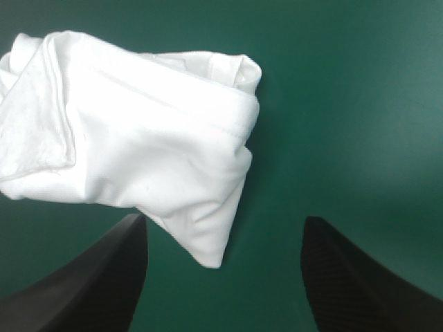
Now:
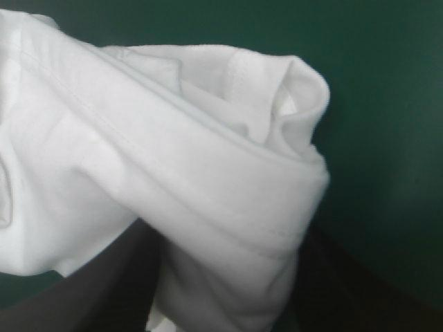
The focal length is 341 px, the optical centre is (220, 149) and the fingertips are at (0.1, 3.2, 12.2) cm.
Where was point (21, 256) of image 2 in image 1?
[83, 184]
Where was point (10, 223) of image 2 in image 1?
[75, 163]
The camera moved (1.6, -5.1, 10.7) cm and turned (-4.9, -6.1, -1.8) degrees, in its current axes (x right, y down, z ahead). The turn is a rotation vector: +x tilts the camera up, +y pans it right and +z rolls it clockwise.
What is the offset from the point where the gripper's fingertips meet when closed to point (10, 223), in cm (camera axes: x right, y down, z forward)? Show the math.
Same point in image 1: (75, 163)
Lens distortion: small
Without the rotation = (75, 163) rotated by (4.9, 6.1, 1.8) degrees = (116, 130)
Parallax in x = 116 - 10 = 106 px
Pixels from centre = 116 - 220 = -104 px
Depth = (focal length × move right - pixels from centre × move ahead) / parallax = (341 × 1.6 - (-104) × 10.7) / 106 = (545.6 - (-1112.8)) / 106 = 1658.4 / 106 = 15.6 cm
Right of the camera ≈ -9.4 cm
Down from the camera ≈ 3.4 cm
From the fingertips = (right, down, depth) - fingertips = (-9.4, 3.4, 15.6) - (0.1, 3.2, 12.2) = (-9.5, 0.2, 3.4) cm
Between the fingers? no
